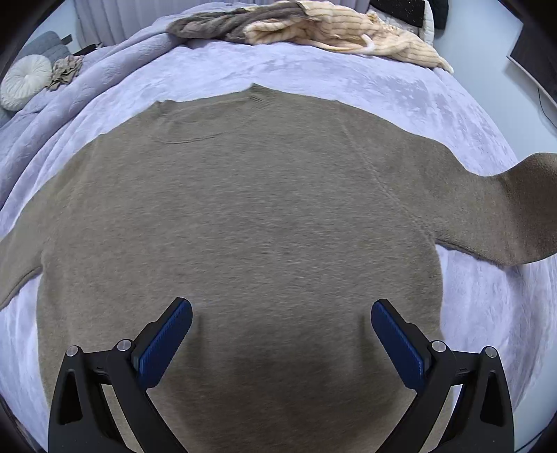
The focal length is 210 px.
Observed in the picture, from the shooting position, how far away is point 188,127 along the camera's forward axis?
20.7 cm

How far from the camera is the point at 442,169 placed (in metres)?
0.208

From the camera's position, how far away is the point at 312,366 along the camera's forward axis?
123 millimetres

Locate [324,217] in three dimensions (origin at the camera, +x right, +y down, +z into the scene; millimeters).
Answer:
(35, -16, 167)

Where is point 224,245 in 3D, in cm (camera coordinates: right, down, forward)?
(-4.1, 0.6, 15.5)

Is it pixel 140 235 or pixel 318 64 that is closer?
pixel 140 235

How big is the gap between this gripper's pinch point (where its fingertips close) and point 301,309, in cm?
2.1

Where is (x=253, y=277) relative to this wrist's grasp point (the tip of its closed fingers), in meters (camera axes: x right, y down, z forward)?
(-0.018, -0.008, 0.016)

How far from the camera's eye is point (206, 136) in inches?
7.91

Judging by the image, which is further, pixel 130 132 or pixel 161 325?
pixel 130 132

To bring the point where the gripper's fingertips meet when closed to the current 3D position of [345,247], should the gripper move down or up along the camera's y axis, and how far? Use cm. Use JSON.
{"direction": "up", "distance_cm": 2.7}

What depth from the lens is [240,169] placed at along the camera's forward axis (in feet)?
0.604

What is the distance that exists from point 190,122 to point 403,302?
11.02 inches

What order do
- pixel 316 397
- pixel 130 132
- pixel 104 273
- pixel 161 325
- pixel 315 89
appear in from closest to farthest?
pixel 161 325, pixel 316 397, pixel 104 273, pixel 130 132, pixel 315 89

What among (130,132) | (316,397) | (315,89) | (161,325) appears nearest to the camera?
(161,325)

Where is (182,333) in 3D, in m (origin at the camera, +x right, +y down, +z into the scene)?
(-0.051, 0.049, 0.096)

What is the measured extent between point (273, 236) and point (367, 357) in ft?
0.368

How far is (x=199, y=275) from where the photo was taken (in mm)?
146

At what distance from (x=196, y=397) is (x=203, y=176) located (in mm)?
179

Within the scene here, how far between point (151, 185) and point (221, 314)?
0.452 feet

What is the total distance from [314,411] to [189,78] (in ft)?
1.424

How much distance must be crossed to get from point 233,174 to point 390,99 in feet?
0.910

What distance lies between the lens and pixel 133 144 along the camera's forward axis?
196 millimetres

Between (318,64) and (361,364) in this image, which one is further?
(318,64)

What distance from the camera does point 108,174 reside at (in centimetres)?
17.8

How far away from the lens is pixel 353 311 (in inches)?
5.45

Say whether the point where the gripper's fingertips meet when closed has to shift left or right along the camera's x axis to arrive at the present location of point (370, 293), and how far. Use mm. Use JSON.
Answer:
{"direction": "right", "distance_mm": 66}
